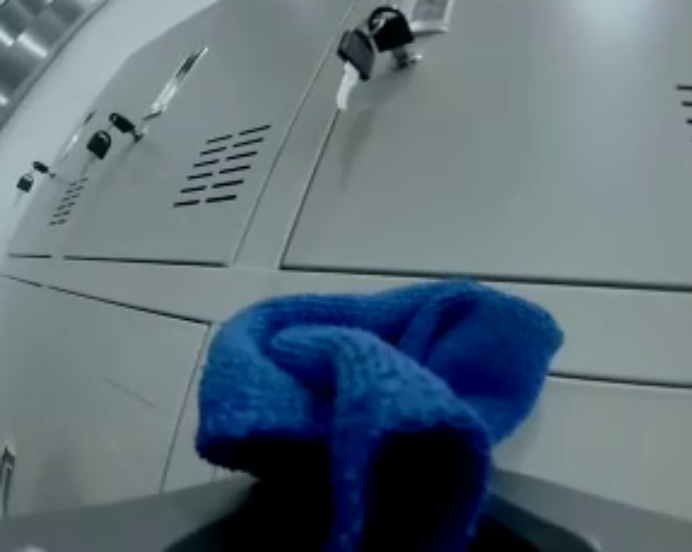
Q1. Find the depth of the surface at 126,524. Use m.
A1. 0.058

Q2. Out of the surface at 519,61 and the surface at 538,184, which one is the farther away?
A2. surface at 519,61

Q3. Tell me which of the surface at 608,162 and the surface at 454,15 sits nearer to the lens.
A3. surface at 608,162

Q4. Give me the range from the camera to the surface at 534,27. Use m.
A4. 0.164

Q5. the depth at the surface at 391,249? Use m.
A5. 0.146

